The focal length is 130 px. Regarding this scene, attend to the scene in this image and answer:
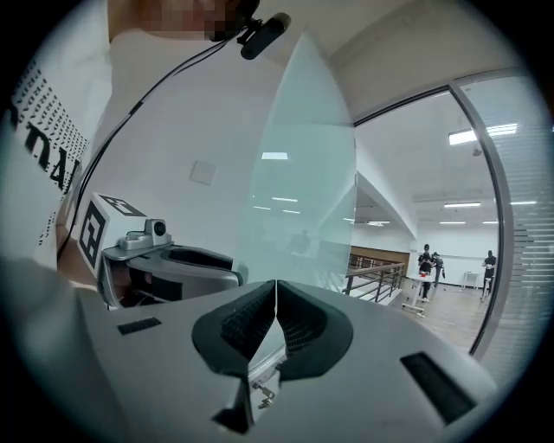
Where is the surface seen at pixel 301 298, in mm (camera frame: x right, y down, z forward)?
(15, 48, 73)

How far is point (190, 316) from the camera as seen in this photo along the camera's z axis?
0.048 m

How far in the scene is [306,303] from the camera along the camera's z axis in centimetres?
6.8

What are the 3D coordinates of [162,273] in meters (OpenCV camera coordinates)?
(-0.095, 0.044, 0.082)

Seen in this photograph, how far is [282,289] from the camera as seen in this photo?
9.1 centimetres

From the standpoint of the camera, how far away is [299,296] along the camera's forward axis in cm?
7.4

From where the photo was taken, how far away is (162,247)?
12.3 centimetres

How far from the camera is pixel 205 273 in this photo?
10.0 centimetres

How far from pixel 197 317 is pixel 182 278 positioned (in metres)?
0.058

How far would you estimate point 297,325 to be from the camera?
7.5cm

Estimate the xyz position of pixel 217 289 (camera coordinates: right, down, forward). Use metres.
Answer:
(-0.053, 0.062, 0.102)

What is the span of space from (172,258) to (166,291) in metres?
0.050

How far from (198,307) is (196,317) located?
1.0 centimetres

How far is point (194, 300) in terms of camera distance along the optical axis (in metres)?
0.063

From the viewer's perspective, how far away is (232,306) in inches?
2.45

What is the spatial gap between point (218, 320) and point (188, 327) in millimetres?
14
